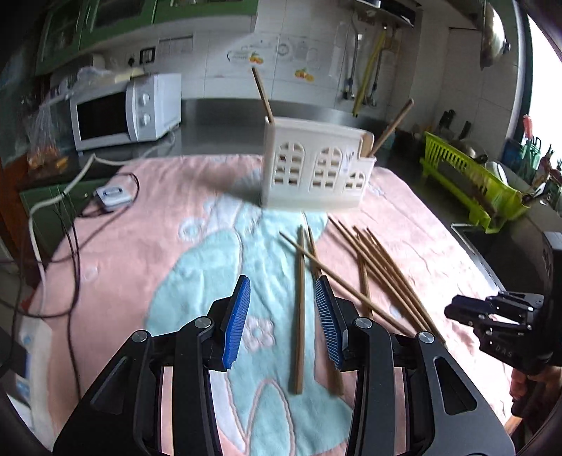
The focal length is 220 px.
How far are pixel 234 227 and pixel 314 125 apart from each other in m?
0.216

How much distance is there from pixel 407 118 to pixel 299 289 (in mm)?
1113

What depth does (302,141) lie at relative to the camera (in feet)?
0.974

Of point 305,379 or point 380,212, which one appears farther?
point 380,212

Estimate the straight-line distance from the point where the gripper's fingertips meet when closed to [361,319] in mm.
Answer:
63

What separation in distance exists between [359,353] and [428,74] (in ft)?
4.282

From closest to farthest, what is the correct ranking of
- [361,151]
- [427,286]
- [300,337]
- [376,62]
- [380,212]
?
[300,337] < [427,286] < [361,151] < [380,212] < [376,62]

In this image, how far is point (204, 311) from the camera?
8.10 inches

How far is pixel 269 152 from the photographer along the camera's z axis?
1.010 ft

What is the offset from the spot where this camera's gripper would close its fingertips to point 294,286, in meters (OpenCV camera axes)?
(0.013, 0.035, 0.119)

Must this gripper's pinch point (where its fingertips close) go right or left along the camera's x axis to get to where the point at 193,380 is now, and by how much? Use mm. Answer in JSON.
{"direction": "left", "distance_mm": 25}

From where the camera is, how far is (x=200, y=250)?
27.0cm

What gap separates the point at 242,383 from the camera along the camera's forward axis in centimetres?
15.4

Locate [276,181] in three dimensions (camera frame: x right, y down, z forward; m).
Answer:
(-0.010, -0.071, 0.338)

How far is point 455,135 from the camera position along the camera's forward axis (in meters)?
0.771

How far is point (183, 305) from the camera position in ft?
0.672

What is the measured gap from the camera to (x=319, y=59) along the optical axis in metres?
0.815

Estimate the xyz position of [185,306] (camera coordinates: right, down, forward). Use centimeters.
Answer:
(-10.4, 8.5, 20.5)

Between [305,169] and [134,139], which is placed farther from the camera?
[134,139]

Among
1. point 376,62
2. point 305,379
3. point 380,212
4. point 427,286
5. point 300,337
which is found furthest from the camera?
point 376,62

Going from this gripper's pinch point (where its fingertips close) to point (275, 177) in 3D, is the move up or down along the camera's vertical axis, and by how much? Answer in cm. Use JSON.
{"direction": "up", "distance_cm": 11.2}

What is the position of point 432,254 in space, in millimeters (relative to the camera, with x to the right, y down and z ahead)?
(272, 50, 325)

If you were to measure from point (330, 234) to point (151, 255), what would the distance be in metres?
0.264

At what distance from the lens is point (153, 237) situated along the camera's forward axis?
0.895 feet

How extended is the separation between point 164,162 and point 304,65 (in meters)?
0.820

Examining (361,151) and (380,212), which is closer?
(361,151)
